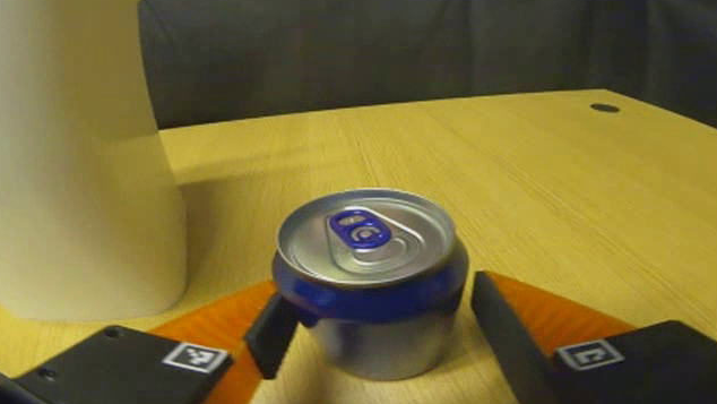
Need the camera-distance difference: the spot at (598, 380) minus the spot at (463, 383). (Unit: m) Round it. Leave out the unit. -0.08
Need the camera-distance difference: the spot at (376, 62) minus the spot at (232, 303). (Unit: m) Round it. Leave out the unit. 0.50
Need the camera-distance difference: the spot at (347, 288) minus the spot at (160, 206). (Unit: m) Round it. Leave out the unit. -0.10
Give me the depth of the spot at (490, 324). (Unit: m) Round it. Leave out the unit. 0.12
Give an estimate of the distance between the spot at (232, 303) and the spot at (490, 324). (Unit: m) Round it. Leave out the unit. 0.10
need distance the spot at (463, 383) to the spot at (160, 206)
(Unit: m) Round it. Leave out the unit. 0.20
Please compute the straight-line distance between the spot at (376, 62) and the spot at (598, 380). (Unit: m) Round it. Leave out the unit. 0.66
